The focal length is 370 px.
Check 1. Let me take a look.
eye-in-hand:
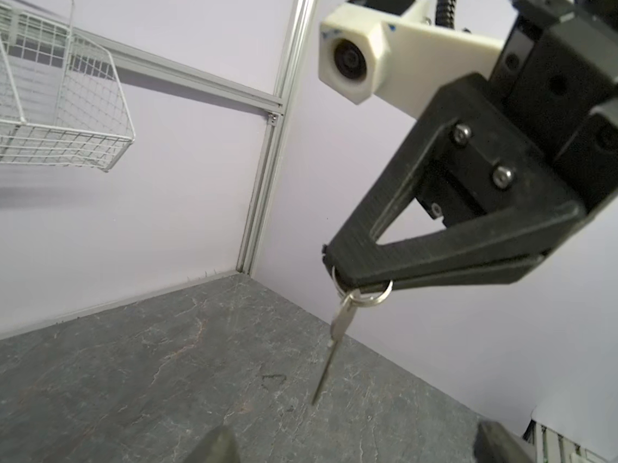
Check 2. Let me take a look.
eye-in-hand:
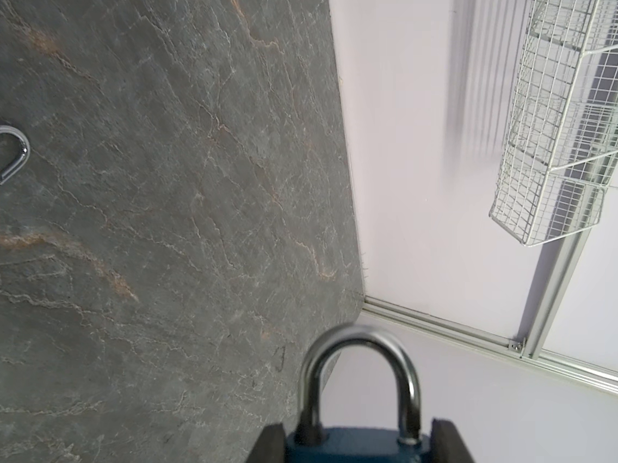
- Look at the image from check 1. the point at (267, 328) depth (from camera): 72.9cm.
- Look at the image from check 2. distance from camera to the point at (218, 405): 46.3cm.
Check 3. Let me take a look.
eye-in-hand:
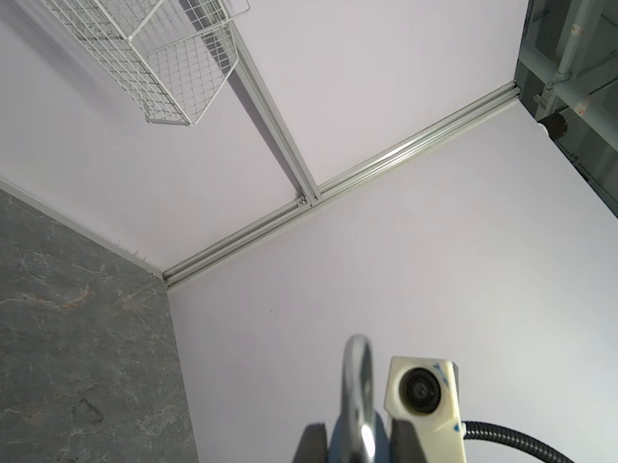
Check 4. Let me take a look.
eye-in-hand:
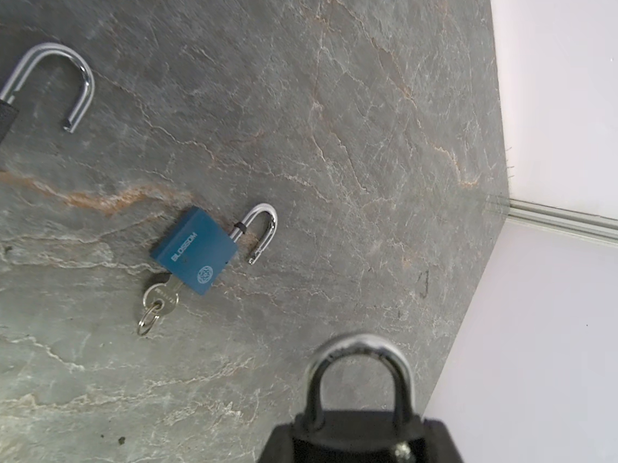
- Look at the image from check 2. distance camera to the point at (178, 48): 32.1cm.
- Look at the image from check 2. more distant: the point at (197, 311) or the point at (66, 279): The point at (197, 311).
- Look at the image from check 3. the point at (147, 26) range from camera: 50.7cm.
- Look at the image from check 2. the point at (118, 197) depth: 30.3cm.
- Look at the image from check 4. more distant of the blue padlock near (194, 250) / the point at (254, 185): The point at (254, 185).
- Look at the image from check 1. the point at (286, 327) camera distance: 75.1cm.
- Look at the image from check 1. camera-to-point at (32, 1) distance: 47.2cm.
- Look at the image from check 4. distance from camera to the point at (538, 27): 46.4cm.
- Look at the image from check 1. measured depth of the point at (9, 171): 53.5cm.
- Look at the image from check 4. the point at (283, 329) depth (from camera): 30.2cm.
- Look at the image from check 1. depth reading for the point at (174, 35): 62.7cm.
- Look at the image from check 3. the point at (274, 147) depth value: 75.8cm.
